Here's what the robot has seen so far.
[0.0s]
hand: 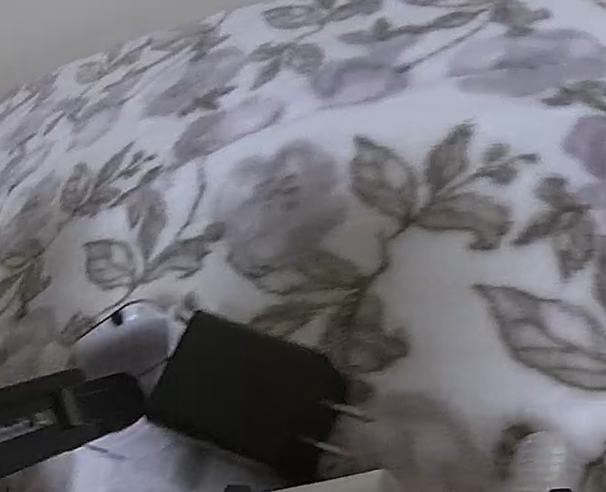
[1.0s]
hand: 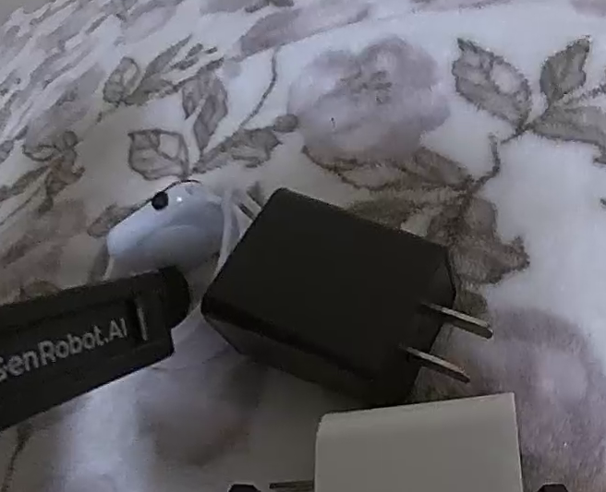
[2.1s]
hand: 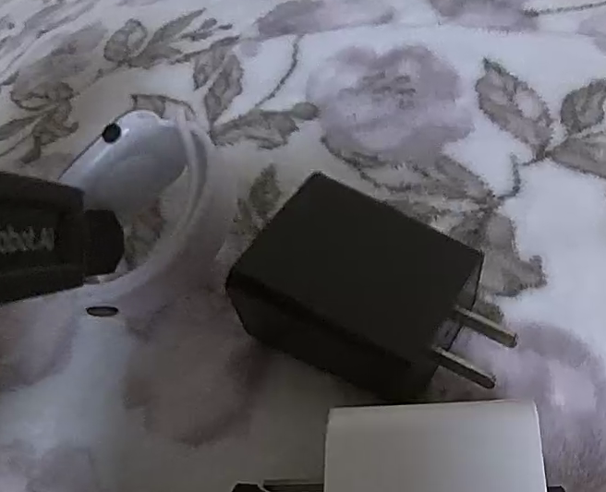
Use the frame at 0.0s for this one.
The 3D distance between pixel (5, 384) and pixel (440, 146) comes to 23.9 centimeters.
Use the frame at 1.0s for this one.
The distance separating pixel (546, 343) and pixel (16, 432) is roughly 18.3 centimeters.
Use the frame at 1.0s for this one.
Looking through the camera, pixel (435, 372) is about 13.8 centimeters away.
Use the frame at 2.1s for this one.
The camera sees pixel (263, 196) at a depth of 19.2 centimeters.
